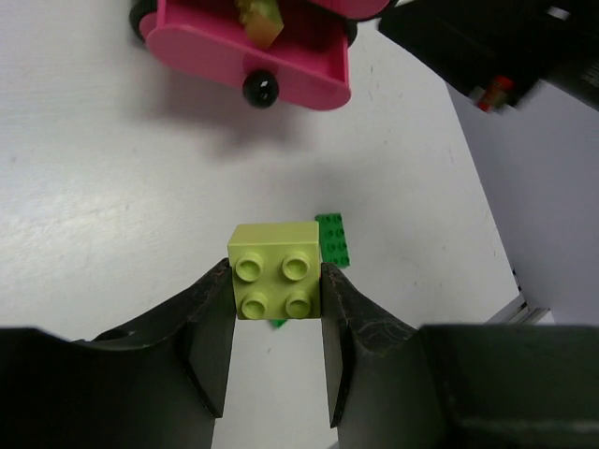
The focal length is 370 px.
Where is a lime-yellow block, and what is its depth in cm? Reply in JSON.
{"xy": [273, 256], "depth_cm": 12.7}
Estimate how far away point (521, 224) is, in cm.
63.3
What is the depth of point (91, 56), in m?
0.328
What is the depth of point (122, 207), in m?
0.319
